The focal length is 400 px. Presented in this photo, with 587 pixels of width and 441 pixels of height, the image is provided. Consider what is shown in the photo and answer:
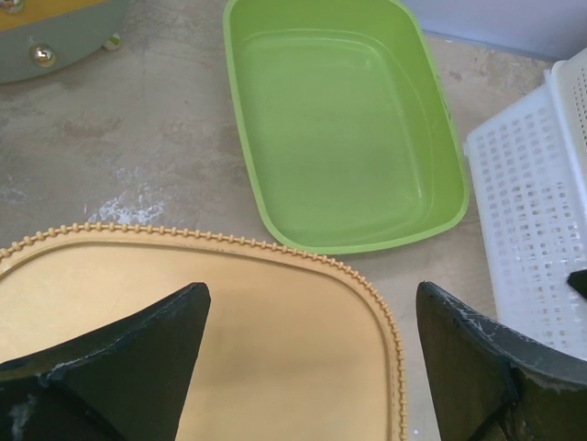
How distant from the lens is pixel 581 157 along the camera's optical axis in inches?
23.69

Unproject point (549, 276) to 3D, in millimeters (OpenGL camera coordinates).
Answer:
(338, -73, -485)

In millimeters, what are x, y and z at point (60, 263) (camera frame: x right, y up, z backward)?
(-97, -18, -176)

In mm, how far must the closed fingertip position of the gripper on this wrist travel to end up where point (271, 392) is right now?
62

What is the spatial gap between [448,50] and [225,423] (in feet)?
2.232

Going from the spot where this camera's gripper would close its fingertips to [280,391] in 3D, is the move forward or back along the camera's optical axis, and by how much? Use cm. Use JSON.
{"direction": "forward", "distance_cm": 3.1}

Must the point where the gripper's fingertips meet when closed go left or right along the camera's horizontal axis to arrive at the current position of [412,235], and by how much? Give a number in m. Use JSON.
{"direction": "right", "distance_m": 0.144}

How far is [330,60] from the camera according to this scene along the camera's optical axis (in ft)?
1.946

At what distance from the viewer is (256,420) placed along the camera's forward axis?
0.571 ft

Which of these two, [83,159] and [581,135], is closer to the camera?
[83,159]

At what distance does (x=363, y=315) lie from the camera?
19.5 centimetres

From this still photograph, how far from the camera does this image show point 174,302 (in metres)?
0.117

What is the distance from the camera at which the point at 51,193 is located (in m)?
0.469

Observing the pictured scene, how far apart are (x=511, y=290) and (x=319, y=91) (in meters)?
0.393

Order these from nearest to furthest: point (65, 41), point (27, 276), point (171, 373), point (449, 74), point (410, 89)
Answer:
point (171, 373) < point (27, 276) < point (65, 41) < point (410, 89) < point (449, 74)

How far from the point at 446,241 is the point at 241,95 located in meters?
0.352

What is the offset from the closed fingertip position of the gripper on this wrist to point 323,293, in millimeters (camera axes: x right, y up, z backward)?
(7, -10, -45)

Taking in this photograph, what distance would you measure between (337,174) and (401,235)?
122 mm

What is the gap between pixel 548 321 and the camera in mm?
463

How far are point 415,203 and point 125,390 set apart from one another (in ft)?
1.715

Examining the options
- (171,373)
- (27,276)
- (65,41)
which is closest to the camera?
(171,373)

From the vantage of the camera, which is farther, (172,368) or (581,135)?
(581,135)

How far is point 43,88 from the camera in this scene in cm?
49.7

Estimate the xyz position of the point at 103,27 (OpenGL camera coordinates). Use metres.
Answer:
(-0.213, 0.218, -0.468)

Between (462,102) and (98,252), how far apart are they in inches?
24.27

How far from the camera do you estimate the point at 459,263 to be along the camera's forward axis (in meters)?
0.548
